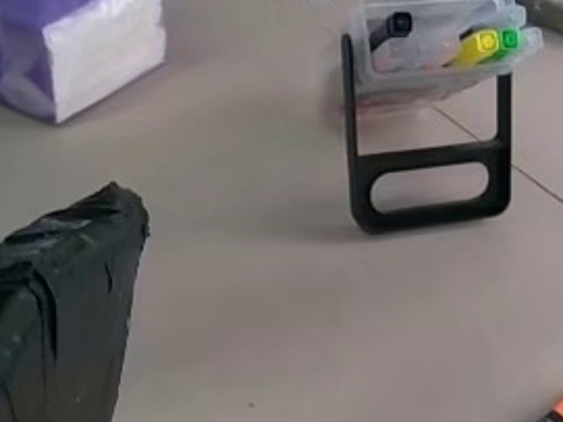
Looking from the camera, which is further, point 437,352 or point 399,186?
point 399,186

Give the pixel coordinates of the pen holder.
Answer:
[429, 109]

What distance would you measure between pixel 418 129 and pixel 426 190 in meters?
0.05

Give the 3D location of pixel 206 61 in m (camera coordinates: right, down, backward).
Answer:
(-0.043, -0.088, -0.478)

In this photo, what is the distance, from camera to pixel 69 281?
0.08 meters

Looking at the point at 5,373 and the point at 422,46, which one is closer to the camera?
the point at 5,373

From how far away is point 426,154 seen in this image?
350 millimetres

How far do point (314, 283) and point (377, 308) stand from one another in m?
0.03

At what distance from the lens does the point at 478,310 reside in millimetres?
325

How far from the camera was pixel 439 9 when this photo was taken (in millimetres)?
324

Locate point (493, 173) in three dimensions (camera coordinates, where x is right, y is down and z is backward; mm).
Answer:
(94, -17, -356)

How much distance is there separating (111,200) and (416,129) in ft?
1.08

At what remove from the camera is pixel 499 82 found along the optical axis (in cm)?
34.5

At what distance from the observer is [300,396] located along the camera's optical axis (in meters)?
0.29

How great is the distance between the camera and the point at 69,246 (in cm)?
8.3

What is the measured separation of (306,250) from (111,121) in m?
0.14

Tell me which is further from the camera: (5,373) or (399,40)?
(399,40)

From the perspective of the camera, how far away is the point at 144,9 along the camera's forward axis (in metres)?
0.45
